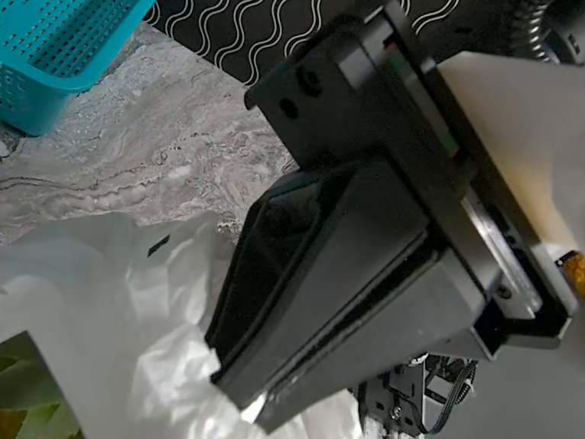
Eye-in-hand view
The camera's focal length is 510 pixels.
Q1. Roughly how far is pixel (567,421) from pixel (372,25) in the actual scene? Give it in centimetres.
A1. 67.9cm

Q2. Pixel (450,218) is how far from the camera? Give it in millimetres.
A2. 130mm

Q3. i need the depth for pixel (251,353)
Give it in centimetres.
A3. 12.0cm

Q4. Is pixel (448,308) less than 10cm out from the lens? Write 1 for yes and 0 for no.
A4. 0

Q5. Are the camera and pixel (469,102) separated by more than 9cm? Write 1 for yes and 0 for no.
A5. 1

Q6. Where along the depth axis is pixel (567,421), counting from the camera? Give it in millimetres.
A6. 651mm

